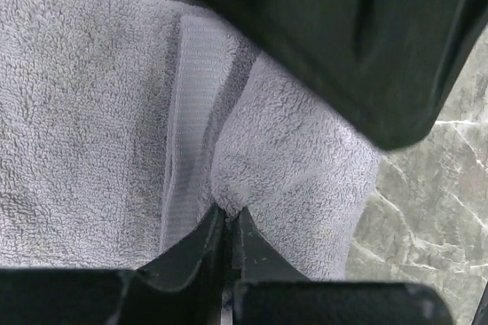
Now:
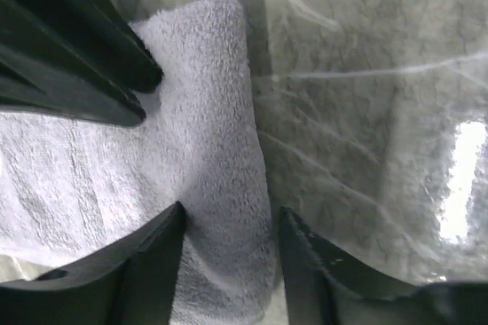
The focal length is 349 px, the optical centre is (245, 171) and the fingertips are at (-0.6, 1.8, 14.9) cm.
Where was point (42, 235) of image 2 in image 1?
[22, 251]
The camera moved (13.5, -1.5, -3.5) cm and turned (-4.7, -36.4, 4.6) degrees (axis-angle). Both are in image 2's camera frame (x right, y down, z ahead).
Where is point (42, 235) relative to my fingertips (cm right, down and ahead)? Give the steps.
Match in image 1: (22, 251)
Lens distortion: small
With the camera's turn undone = (22, 251) rotated by (4.7, 36.4, -4.6) degrees = (274, 217)
Parallax in x = 274 - 42 = 232 px
Pixels from centre = 274 - 245 = 29 px
Depth = (focal length * move right - pixels from centre * move ahead) / parallax = (349 * 13.5 - 29 * (-3.5)) / 232 = (4711.5 - (-101.5)) / 232 = 4813 / 232 = 20.7 cm
Right of the camera ≈ -12.2 cm
Down from the camera ≈ 3.8 cm
Offset = (right, down, depth) - fingertips = (-12.2, 3.8, 20.7) - (-0.6, 1.8, 14.9) = (-11.6, 2.0, 5.8) cm
Would the fingertips close on that exact spot? no
